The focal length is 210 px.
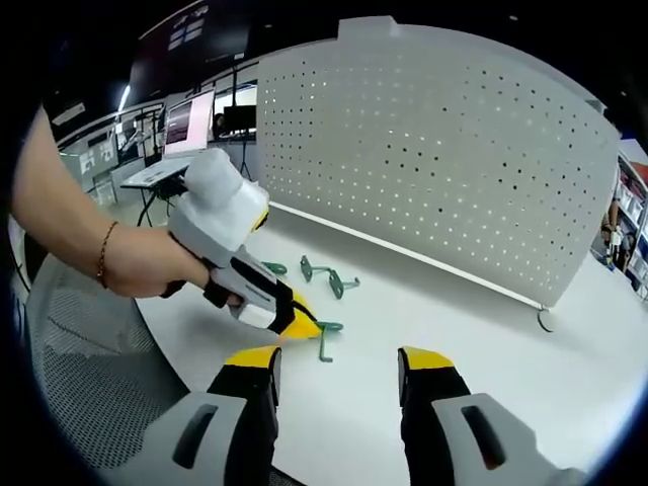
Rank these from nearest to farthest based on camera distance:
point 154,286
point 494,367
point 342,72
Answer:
point 154,286 < point 494,367 < point 342,72

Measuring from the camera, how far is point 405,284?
31.1 cm

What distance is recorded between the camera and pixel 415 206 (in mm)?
325

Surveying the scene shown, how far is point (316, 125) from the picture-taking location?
0.344 meters

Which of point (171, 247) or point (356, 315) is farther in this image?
point (356, 315)

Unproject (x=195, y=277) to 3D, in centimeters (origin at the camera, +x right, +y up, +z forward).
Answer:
(-11.1, -2.3, 14.1)

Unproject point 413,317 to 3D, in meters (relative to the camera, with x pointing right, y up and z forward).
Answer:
(0.100, -0.090, 0.259)

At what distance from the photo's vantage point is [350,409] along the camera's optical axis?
0.525ft

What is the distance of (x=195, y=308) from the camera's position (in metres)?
0.238

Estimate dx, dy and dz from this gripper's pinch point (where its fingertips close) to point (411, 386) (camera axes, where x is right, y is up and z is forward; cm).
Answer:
(1.7, 0.3, -6.1)

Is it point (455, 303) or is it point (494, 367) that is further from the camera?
point (455, 303)

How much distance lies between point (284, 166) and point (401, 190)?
0.257m

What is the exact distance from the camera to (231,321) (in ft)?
0.760

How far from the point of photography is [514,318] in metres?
0.246

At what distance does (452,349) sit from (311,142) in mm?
408

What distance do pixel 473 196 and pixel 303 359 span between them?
313 millimetres

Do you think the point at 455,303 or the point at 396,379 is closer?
the point at 396,379

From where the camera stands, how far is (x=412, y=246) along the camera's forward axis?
0.362 metres

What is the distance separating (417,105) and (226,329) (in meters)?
0.395

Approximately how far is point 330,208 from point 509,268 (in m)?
0.355

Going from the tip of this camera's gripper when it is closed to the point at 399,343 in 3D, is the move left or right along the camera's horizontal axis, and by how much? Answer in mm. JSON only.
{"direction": "right", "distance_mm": 61}

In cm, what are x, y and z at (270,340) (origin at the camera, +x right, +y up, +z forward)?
(-7.5, -10.4, 21.9)

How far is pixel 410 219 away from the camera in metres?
0.341

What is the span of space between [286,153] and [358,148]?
0.558ft

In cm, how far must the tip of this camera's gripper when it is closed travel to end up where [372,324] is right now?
13.0

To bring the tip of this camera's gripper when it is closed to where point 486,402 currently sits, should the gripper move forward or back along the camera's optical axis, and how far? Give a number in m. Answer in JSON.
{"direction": "back", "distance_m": 0.085}

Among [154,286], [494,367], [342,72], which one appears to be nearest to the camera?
[154,286]
